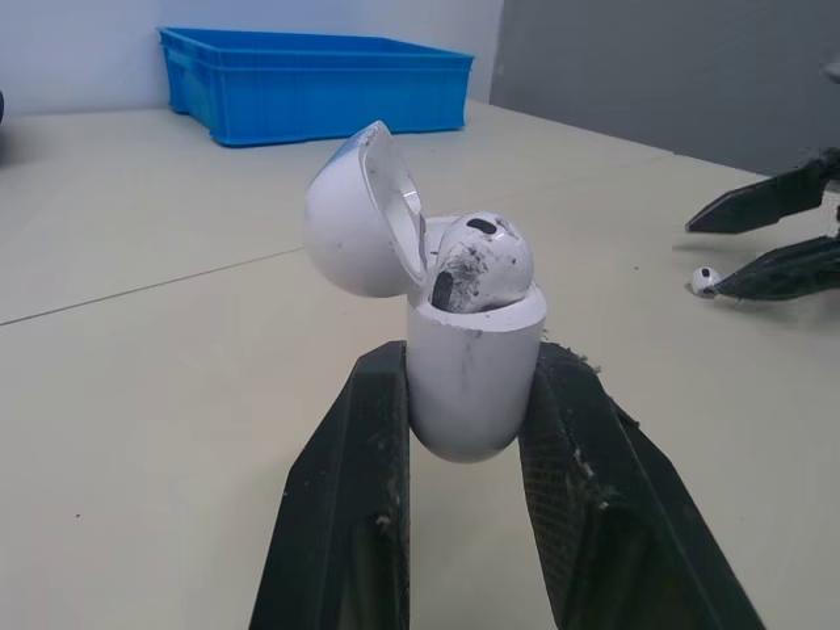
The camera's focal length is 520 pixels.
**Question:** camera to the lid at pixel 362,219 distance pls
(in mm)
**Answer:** 66 millimeters

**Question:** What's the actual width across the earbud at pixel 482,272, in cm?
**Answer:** 1.3 centimeters

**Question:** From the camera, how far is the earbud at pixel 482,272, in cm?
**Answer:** 6.9 centimeters

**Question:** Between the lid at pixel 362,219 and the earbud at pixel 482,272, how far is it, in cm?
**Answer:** 1.7 centimeters

